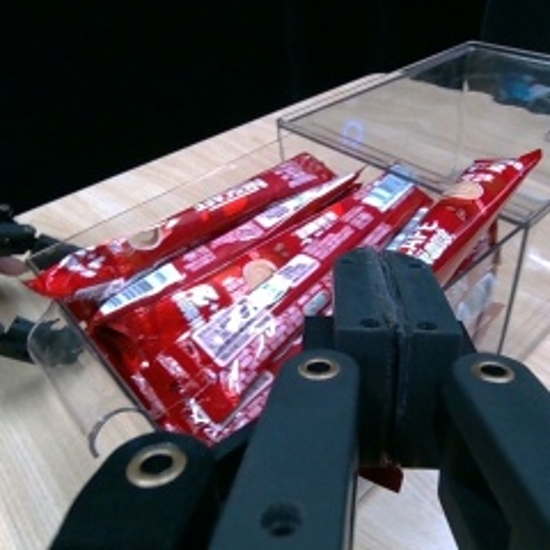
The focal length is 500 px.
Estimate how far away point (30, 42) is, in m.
0.813
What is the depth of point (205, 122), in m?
1.114
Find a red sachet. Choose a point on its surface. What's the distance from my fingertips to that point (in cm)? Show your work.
Where the fingertips would meet: at (375, 303), depth ≈ 11.2 cm
Red sachet: at (92, 273), depth ≈ 19.7 cm
Ahead = object depth − fingertip depth = 19.7 − 11.2 = 8.5 cm
Right of the fingertips ≈ -10.5 cm
Down from the fingertips ≈ -0.7 cm
Distance = √(ahead² + right² + down²) = √(8.5² + (-10.5)² + (-0.7)²) = 13.5 cm
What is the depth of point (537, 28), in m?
1.560
